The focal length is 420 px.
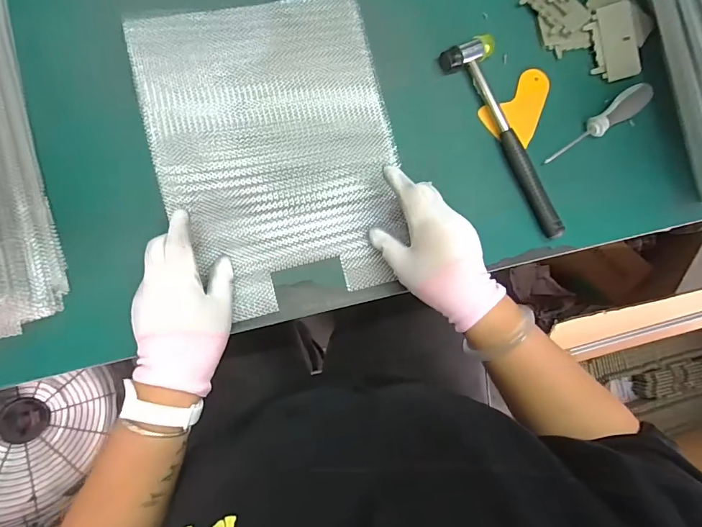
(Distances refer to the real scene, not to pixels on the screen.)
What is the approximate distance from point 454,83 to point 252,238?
0.29 m

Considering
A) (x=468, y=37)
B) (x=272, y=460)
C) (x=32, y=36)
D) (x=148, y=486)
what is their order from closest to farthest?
(x=272, y=460) → (x=148, y=486) → (x=32, y=36) → (x=468, y=37)

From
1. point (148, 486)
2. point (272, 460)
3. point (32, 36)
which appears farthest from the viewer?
point (32, 36)

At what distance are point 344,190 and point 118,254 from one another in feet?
0.91

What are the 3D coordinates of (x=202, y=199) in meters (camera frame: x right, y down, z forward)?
(-0.150, -0.065, 0.428)

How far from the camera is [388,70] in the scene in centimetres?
52.0

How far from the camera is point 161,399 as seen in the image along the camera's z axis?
35.7 centimetres

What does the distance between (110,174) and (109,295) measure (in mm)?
139

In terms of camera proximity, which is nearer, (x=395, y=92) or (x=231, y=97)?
(x=231, y=97)

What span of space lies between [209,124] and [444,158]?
0.28 meters

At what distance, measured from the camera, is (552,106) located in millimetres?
512

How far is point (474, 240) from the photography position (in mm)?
427

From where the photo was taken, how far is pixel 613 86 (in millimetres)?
518

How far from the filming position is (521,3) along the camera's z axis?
506mm

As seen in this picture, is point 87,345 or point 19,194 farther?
point 87,345

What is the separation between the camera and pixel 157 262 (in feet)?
1.22

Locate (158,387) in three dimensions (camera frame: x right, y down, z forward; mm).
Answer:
(-163, 105, 358)

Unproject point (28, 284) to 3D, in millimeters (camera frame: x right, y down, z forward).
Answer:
(-281, 19, 369)

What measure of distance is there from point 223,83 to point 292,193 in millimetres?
133

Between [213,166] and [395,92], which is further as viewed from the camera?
[395,92]

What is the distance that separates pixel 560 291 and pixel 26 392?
1271 mm

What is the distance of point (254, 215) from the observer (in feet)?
1.47

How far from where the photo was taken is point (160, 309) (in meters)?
0.37
